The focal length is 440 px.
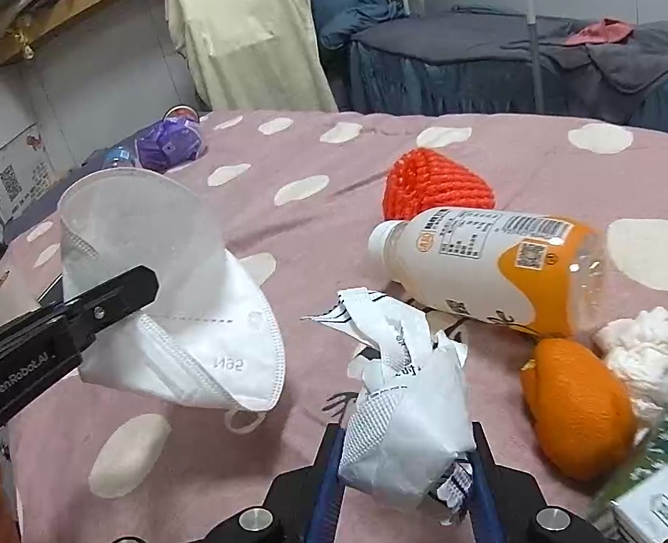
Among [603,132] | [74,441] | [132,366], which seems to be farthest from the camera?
[603,132]

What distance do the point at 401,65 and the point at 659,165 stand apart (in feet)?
4.093

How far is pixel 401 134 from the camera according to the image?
1.894 ft

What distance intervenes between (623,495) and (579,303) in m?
0.101

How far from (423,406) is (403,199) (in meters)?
0.227

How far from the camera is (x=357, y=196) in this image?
44.6cm

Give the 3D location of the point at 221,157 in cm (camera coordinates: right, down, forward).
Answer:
(-20.3, -20.5, 75.5)

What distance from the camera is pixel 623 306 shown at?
0.221 metres

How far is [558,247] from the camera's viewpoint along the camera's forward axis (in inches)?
6.96

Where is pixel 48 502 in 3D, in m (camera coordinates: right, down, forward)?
(-0.212, 0.150, 0.234)

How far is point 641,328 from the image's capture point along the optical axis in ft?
0.619

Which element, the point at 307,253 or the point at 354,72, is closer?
the point at 307,253

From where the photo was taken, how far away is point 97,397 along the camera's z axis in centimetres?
31.5

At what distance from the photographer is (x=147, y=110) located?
1837mm

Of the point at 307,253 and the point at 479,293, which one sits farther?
the point at 307,253

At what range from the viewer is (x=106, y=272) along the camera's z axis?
7.49 inches

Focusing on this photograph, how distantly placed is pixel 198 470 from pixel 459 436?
0.171 meters

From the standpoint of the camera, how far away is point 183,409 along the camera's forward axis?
263 mm

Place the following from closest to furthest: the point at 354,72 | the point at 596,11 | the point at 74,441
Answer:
the point at 74,441 → the point at 596,11 → the point at 354,72

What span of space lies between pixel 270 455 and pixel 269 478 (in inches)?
0.54

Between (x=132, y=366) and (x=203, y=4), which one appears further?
(x=203, y=4)

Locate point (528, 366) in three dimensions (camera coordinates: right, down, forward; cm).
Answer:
(8.9, 4.3, 18.6)

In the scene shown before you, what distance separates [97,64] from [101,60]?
0.025m
